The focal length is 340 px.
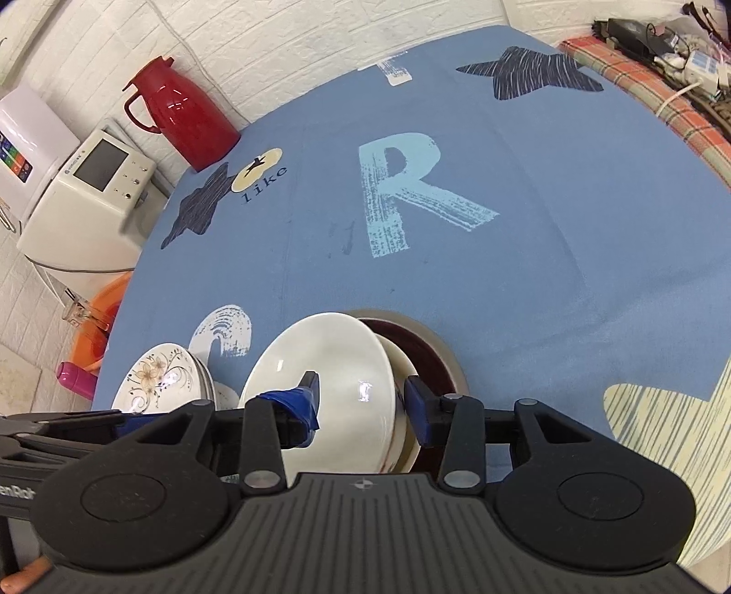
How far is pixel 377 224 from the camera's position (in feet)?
1.07

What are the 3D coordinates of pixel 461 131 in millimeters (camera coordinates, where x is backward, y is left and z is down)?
(-352, -112, -191)

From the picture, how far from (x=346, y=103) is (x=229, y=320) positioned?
1.396ft

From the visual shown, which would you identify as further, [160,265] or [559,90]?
[160,265]

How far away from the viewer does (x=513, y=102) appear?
347 mm

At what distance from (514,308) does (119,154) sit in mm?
933

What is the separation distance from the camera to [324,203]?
0.38 m

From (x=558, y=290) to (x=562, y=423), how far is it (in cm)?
16.4

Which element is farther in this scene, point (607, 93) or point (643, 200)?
point (607, 93)

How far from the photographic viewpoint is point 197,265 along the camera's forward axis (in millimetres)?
446

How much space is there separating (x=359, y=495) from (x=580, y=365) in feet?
0.62

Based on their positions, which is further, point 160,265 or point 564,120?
point 160,265

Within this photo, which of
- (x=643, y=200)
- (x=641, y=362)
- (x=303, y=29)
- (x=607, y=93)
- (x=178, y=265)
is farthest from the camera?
(x=303, y=29)

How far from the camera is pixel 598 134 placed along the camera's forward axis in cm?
26.5

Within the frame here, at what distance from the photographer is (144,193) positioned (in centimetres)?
71.9

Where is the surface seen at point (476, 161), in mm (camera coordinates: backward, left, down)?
(-315, -114, -137)

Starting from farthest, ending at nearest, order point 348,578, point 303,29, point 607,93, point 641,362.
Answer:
point 303,29 > point 607,93 > point 641,362 > point 348,578

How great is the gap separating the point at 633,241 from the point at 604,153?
0.367ft

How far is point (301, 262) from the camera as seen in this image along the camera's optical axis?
345 mm

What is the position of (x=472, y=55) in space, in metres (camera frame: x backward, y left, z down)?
(-0.470, -0.190, -0.427)

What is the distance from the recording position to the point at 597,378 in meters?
0.17

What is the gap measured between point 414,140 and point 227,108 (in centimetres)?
56.7

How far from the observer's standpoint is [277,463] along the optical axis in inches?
2.45
